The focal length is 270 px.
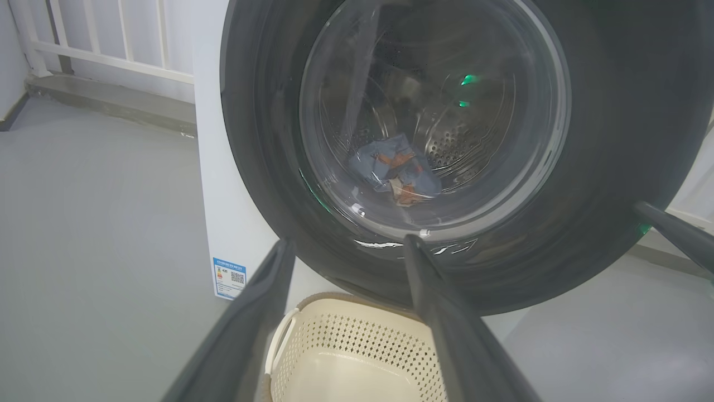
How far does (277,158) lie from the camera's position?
1.217 ft

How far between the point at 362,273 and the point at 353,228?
72 mm

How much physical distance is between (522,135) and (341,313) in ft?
1.373

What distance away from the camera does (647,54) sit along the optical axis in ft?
0.774

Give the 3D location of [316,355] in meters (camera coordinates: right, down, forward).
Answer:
(-0.089, 0.280, 0.544)

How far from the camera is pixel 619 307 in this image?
0.898m

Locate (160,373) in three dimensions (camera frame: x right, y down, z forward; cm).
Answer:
(-34.6, 27.2, 45.2)

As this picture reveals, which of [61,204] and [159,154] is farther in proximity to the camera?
[159,154]

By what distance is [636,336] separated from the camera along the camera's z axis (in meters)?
0.790

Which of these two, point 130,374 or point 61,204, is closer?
point 130,374

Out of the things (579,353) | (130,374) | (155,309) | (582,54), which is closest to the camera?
(582,54)

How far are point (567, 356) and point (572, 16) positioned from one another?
77.1 cm

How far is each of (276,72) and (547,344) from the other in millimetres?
869

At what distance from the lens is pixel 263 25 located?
0.287 meters

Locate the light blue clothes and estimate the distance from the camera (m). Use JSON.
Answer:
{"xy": [396, 172], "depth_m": 0.450}

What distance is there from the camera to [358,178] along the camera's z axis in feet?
1.503

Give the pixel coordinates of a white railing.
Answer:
(126, 33)

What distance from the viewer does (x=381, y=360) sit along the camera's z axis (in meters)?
0.555

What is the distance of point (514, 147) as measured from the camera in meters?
0.362
